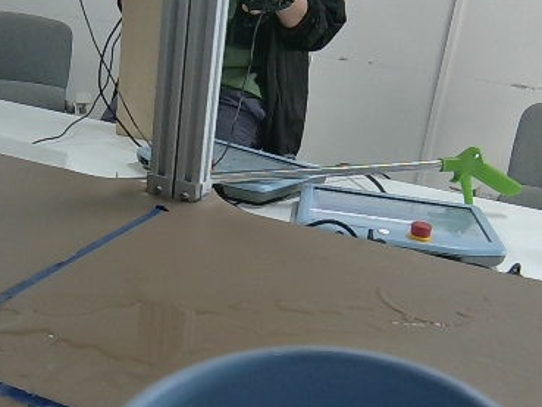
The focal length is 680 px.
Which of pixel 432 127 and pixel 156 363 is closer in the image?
pixel 156 363

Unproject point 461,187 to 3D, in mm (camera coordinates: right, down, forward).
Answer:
(333, -28, 1205)

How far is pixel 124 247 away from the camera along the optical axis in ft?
1.973

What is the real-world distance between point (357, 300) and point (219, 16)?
0.314 meters

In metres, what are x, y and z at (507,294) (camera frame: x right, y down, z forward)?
(0.215, 0.083, 0.624)

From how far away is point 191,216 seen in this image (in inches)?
27.70

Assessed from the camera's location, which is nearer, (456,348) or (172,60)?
(456,348)

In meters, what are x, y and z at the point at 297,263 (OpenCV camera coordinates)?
(0.024, 0.056, 0.625)

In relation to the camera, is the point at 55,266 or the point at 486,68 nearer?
the point at 55,266

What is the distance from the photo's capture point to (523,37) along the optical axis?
2373 mm

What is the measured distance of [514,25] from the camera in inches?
93.39

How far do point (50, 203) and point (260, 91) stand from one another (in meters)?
1.124

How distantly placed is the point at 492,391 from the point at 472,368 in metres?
0.030

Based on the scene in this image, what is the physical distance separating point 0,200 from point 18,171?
0.111 metres

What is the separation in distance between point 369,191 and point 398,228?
16.0 centimetres

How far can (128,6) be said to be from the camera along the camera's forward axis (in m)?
1.381

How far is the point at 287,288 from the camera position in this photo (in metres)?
0.568

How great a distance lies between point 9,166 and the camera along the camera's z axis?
0.786 m

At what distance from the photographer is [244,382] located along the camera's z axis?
14.6 cm

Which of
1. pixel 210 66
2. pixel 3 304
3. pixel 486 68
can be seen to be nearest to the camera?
pixel 3 304

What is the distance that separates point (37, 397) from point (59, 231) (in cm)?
26.3

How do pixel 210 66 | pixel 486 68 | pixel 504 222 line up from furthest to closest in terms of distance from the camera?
pixel 486 68
pixel 504 222
pixel 210 66

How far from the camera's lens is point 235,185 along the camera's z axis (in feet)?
3.562
